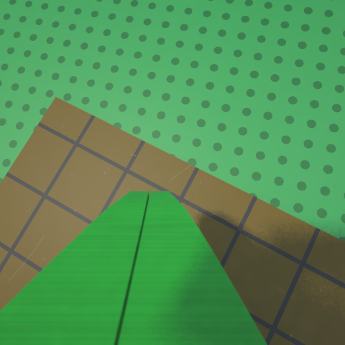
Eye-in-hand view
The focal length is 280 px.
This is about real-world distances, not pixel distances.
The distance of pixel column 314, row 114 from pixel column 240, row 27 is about 0.09 metres.
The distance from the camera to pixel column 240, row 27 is 0.23 metres.
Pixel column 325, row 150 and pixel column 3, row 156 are 0.25 metres apart.
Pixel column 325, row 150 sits 0.21 metres from the camera.
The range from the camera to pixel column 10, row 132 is 0.23 metres.
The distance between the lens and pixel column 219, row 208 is 0.20 metres.
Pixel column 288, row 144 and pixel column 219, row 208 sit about 0.07 metres from each other.
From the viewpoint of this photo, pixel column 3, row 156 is 0.23 metres away.
